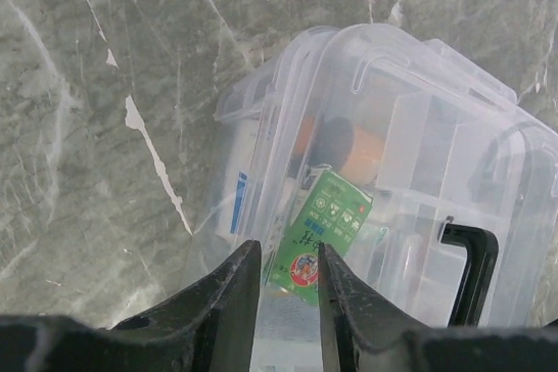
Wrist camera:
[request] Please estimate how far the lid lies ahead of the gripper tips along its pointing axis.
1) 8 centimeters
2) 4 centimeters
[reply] 1
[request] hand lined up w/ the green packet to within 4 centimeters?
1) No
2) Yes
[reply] 2
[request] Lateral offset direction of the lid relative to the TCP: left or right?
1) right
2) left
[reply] 1
